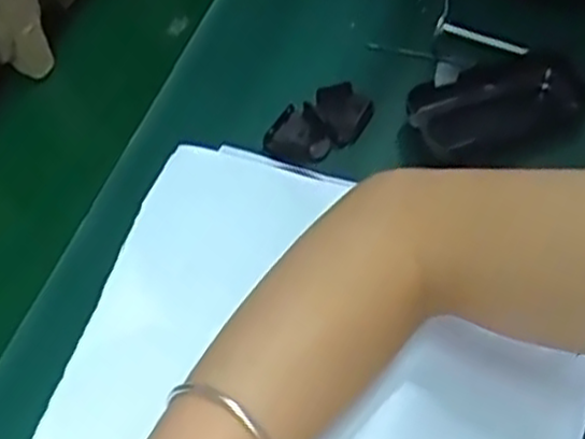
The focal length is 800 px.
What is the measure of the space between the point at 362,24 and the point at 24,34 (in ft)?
0.741

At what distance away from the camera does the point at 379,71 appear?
51.5cm

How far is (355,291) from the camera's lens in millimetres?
351

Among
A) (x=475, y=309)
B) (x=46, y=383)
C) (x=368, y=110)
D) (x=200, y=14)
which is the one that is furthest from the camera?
(x=200, y=14)

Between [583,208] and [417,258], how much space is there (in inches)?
2.79

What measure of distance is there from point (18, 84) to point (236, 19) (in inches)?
6.35

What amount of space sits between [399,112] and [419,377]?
0.639ft

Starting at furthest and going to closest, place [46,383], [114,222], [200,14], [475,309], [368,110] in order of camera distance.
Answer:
1. [200,14]
2. [368,110]
3. [114,222]
4. [46,383]
5. [475,309]

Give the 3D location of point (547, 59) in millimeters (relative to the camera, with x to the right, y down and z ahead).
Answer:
(167, -104, 520)

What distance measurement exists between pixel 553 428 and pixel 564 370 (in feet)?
0.088

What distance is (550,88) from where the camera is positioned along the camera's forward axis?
1.642ft

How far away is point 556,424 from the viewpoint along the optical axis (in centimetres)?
36.2

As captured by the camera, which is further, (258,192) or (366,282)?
(258,192)

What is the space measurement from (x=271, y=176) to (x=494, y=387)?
156mm

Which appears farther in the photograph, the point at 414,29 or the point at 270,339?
the point at 414,29

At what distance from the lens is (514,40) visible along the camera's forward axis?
1.697 ft

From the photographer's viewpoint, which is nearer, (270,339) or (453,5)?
(270,339)

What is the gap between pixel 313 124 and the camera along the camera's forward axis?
0.498m

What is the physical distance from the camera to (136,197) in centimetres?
44.6

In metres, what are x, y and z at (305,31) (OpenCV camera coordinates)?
(0.009, -0.128, 0.546)

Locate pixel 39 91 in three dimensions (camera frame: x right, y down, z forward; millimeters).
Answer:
(-181, -91, 571)

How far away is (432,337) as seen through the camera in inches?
14.46

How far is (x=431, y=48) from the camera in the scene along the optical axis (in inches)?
20.93
